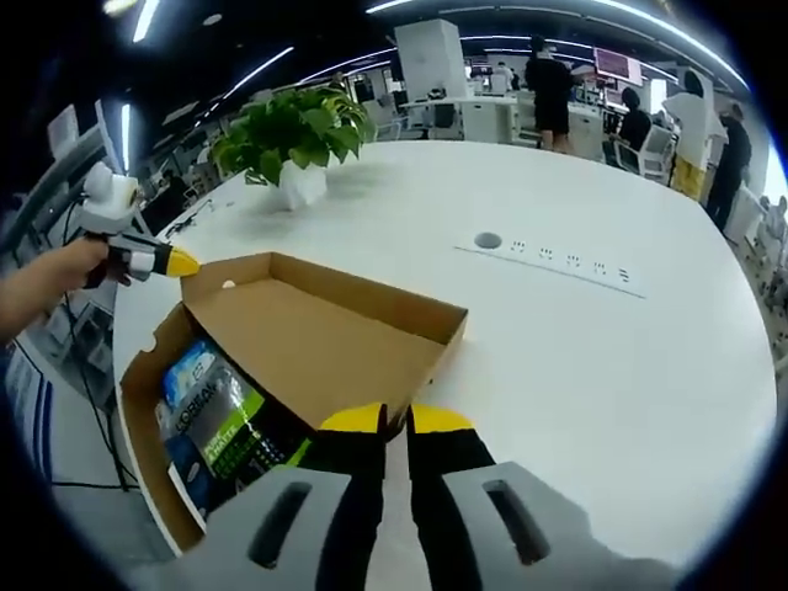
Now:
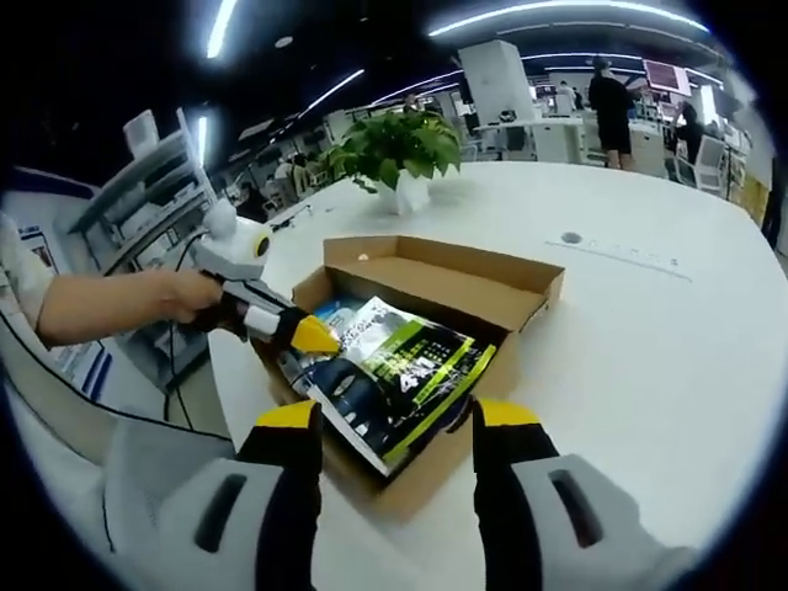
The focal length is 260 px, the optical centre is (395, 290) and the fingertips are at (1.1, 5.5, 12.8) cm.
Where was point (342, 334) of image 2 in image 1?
[192, 399]
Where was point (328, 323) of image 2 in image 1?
[191, 371]
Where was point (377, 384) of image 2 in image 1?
[216, 482]
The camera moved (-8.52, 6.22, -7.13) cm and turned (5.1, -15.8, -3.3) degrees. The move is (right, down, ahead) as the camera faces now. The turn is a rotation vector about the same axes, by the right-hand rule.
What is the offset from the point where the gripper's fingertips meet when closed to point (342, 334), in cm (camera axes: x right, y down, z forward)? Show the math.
Same point in image 1: (192, 399)
Lens distortion: too large to triangulate
Estimated depth ≈ 27.1 cm
Right of the camera = (x − centre x) × depth / focal length = (342 − 395) × 27.1 / 260 = -5.5 cm
Down from the camera = (y − centre y) × depth / focal length = (334 − 290) × 27.1 / 260 = 4.6 cm
Offset = (right, down, depth) − fingertips = (-5.5, 4.6, 27.1) − (1.1, 5.5, 12.8) = (-6.6, -0.9, 14.3) cm
If I closed now, would that point be between the fingertips? no
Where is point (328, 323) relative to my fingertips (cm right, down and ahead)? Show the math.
Same point in image 1: (191, 371)
Lens distortion: too large to triangulate
Estimated depth ≈ 35.2 cm
Right of the camera ≈ -9.4 cm
Down from the camera ≈ 4.5 cm
Offset = (right, down, depth) − fingertips = (-9.4, 4.5, 35.2) − (1.1, 5.5, 12.8) = (-10.5, -1.0, 22.4) cm
If I closed now, would that point be between the fingertips? no
